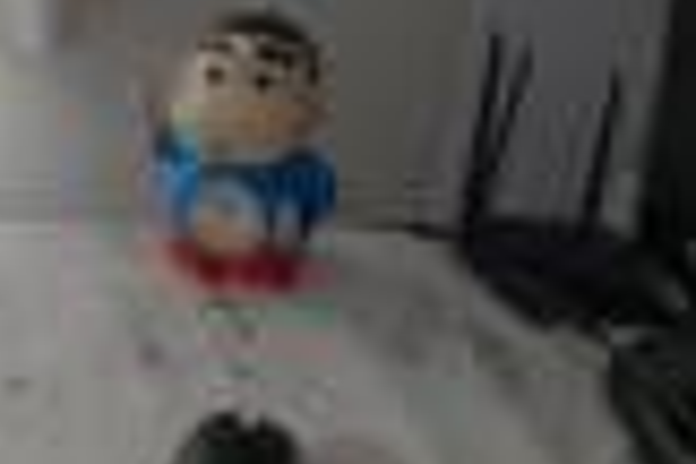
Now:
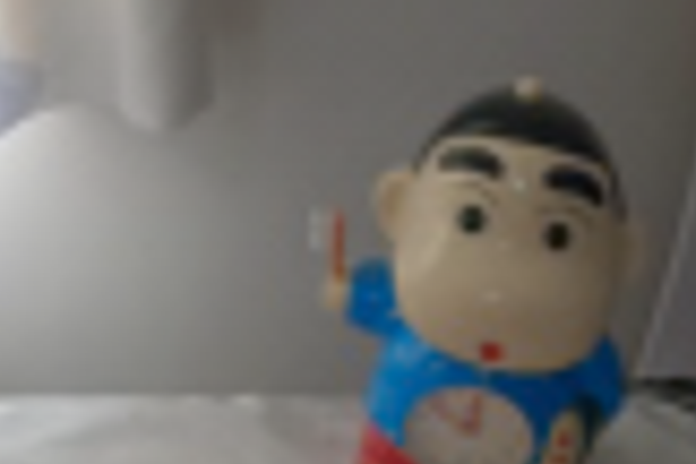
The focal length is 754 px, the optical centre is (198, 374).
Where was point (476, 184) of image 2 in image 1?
[217, 56]
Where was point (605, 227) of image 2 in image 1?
[300, 83]
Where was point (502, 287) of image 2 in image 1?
[230, 112]
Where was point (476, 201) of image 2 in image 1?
[215, 65]
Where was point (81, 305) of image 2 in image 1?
out of view
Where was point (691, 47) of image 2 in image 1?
out of view
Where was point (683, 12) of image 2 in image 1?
out of view
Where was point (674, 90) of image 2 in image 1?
[439, 32]
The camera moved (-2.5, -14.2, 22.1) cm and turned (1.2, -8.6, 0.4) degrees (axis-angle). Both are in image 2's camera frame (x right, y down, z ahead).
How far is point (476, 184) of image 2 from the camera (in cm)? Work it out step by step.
In image 1: (217, 56)
Lens distortion: too large to triangulate
Estimated depth: about 28.8 cm
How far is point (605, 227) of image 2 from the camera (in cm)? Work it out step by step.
In image 1: (300, 83)
Lens distortion: too large to triangulate
Estimated depth: about 28.1 cm
